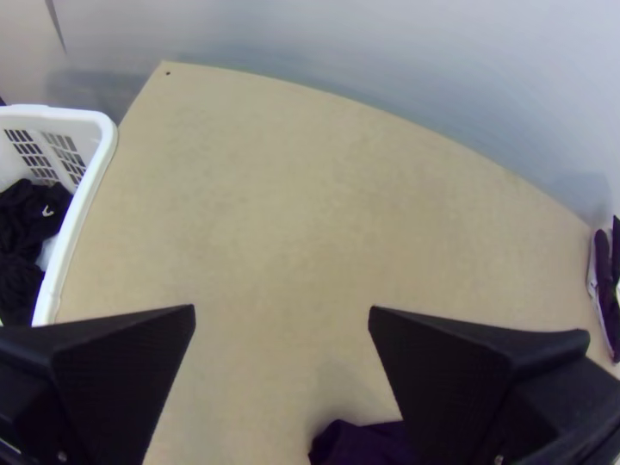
> 9.5 cm: is the spot at pixel (68, 313) farther than that from the camera?
Yep
> Along the viewing direction, how far away is the spot at pixel (99, 105)?
~61.0 cm
> Looking at this photo, what's the depth of the spot at pixel (91, 151)?
~32.8 cm
> Camera-to-spot at pixel (148, 219) range?
~27.5 cm
> Distance from camera to the spot at pixel (329, 134) minus distance to the spot at pixel (182, 319): what is it?
~26.9 cm
> Straight-line distance, the spot at pixel (182, 319) to the spot at pixel (89, 238)?
~25.0 cm
> Where along the depth axis is the spot at pixel (89, 238), counting from the camera?
~25.2 cm
